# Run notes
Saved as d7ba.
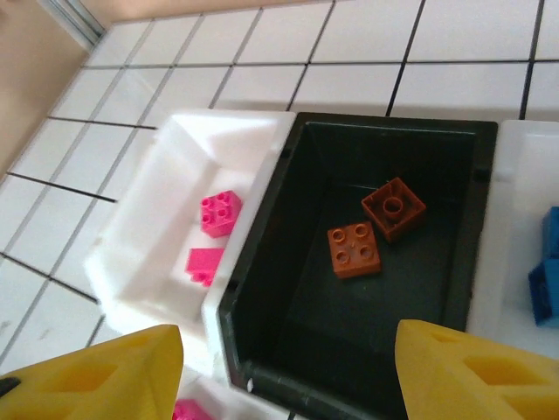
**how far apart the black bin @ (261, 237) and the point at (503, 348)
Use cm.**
14.5

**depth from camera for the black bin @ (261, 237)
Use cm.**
20.3

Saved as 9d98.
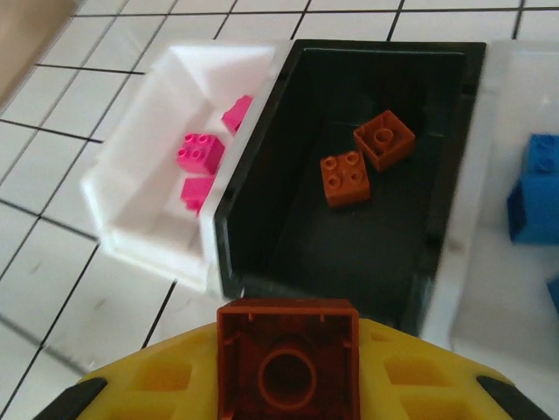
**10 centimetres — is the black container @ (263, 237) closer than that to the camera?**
no

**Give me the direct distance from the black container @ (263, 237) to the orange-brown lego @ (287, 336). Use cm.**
16.3

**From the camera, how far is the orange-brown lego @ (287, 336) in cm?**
7.9

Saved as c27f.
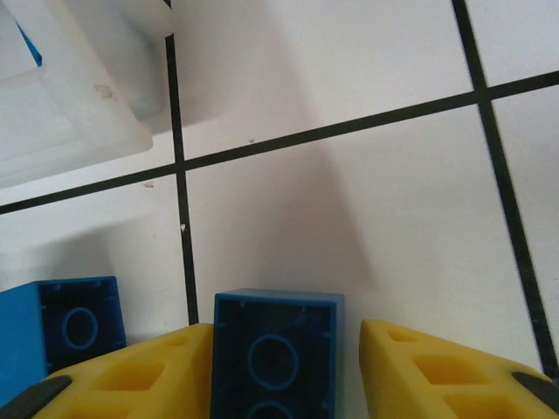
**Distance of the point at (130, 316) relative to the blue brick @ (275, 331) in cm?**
6.3

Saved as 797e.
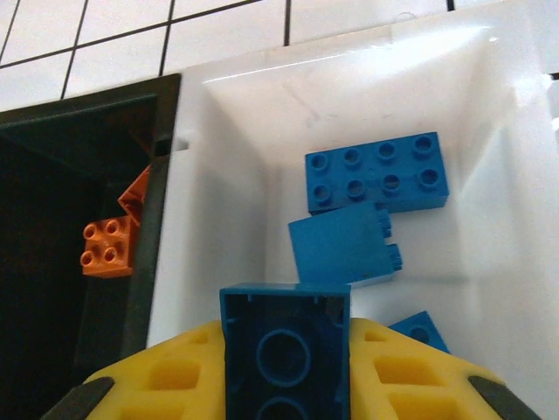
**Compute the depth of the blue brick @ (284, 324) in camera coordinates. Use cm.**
8.4

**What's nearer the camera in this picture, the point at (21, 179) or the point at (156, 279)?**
point at (156, 279)

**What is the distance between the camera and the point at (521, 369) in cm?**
10.0

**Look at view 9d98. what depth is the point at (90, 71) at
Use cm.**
45.7

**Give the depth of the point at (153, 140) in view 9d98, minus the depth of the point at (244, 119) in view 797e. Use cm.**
13.7

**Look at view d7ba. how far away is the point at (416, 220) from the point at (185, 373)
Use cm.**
20.9

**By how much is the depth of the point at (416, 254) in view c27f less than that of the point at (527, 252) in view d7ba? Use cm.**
11.8

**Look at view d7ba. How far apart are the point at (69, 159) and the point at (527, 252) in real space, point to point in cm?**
50.4

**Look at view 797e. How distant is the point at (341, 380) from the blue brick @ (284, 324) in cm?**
1.8

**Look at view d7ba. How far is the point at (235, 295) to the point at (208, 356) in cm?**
5.9

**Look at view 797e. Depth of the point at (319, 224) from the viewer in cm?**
14.9

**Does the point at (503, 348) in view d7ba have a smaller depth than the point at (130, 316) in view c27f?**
yes

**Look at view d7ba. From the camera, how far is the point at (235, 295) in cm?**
19.2

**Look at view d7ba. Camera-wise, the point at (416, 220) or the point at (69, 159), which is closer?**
point at (416, 220)

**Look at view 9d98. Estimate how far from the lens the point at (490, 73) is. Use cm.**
18.3

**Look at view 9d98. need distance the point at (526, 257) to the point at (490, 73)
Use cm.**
11.2

